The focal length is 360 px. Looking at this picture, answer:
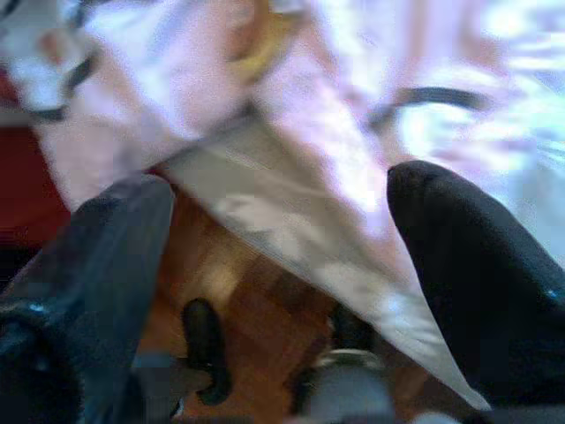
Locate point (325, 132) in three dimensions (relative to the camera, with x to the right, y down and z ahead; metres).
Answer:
(0.030, -0.049, 0.221)

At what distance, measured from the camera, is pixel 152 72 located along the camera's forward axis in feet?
0.77

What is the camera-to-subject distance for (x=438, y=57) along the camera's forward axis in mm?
207

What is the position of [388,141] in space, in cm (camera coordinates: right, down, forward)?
(7.0, -4.3, 22.0)

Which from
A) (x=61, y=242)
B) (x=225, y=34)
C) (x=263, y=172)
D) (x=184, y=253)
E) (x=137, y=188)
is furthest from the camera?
(x=184, y=253)

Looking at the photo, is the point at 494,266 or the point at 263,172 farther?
the point at 263,172

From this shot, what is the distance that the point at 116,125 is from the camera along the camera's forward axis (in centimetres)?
24.5

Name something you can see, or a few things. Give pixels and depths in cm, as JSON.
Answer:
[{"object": "pale sheet", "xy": [290, 243], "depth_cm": 26.9}]

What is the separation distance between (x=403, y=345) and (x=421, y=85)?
185 millimetres

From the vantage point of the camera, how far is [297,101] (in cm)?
21.3

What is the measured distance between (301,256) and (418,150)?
11.2 centimetres

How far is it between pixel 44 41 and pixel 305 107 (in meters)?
0.19

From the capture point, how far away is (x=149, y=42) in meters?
0.23

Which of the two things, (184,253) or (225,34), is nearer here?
(225,34)

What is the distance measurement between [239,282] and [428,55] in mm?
675

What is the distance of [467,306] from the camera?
71mm

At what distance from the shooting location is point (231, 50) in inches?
8.21

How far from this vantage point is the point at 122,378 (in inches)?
2.80
